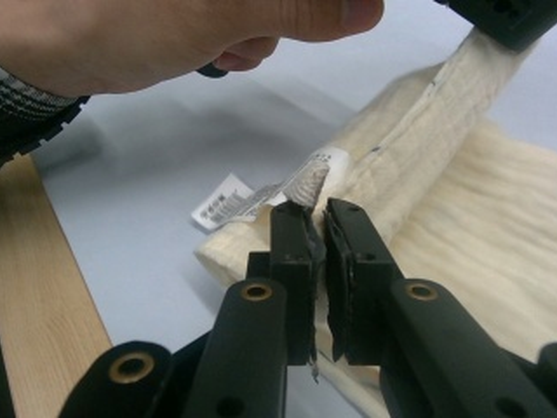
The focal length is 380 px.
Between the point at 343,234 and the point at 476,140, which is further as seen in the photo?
the point at 476,140

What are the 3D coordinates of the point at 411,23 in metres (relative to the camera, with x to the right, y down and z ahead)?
(0.097, -0.135, 0.274)

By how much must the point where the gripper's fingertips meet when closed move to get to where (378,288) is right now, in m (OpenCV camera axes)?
(0.011, 0.008, -0.035)

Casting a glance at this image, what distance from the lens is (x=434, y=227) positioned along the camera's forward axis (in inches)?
6.59

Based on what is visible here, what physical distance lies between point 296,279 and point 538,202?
0.14m

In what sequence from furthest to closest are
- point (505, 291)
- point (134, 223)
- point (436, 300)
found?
point (134, 223)
point (505, 291)
point (436, 300)

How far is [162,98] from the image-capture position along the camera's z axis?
0.858ft

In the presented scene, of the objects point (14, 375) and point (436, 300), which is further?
point (14, 375)

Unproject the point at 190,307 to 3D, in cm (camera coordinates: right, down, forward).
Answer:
(-3.8, 4.3, 16.4)

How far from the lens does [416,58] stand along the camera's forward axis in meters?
0.25

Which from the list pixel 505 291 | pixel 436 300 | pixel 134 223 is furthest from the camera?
pixel 134 223

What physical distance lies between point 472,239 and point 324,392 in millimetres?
89

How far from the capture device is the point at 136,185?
0.702 ft

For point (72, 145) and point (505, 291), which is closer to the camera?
point (505, 291)

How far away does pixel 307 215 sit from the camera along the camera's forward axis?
10.6 cm

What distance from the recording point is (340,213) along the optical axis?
98 mm

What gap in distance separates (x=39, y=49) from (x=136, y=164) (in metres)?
0.08

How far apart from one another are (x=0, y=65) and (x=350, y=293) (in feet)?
0.56

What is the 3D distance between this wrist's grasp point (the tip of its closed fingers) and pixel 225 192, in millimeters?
98

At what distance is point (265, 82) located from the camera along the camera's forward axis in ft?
0.83

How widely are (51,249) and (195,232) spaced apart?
0.262 feet

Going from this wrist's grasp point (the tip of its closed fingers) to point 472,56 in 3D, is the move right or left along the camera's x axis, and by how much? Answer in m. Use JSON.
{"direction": "right", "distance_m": 0.062}

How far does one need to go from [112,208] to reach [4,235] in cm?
6.6

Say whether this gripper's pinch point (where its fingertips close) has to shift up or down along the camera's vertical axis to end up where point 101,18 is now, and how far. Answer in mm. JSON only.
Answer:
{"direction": "up", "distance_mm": 80}

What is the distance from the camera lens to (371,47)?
26.2cm

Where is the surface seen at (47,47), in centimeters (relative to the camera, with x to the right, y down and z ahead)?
(-9.2, -6.4, 15.0)

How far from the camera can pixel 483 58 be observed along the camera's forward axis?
14.1 cm
